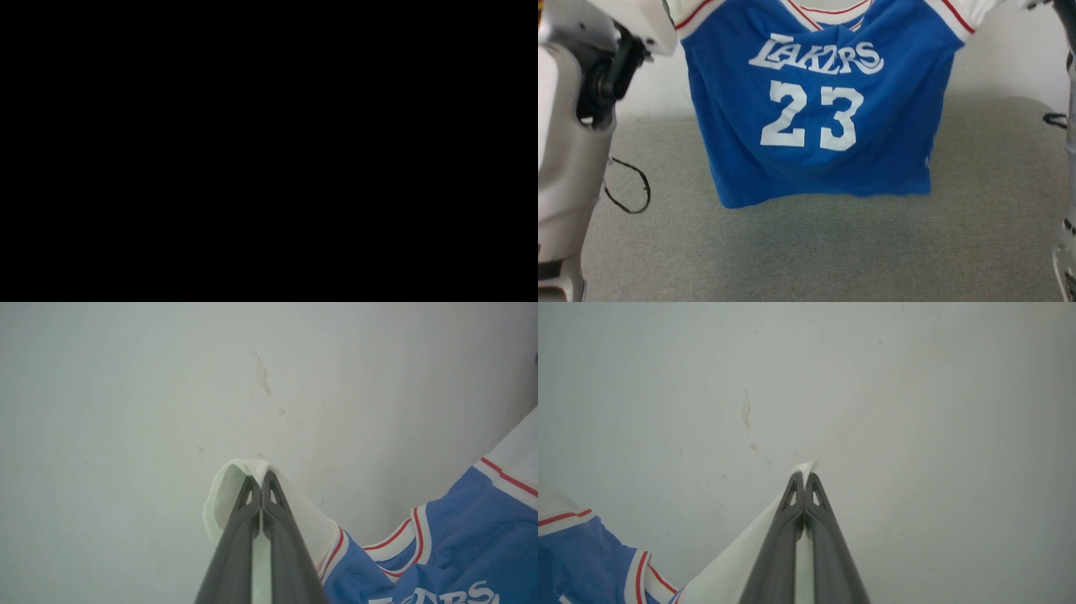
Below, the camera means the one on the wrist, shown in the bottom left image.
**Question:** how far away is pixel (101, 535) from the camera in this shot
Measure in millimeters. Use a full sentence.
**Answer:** Looking through the camera, pixel (101, 535) is about 385 millimeters away.

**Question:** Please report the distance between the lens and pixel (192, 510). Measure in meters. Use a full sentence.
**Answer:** The estimated depth of pixel (192, 510) from the camera is 0.418 meters.

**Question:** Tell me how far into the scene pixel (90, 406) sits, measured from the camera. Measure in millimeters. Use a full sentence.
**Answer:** Pixel (90, 406) lies at roughly 341 millimeters from the camera.

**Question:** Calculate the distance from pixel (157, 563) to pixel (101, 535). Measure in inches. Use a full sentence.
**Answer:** The vector from pixel (157, 563) to pixel (101, 535) has a length of 4.8 inches.

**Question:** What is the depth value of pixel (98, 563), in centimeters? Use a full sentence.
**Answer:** Along the camera's viewing axis, pixel (98, 563) is 39.4 centimeters out.

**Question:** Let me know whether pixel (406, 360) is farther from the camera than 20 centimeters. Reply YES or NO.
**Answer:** YES

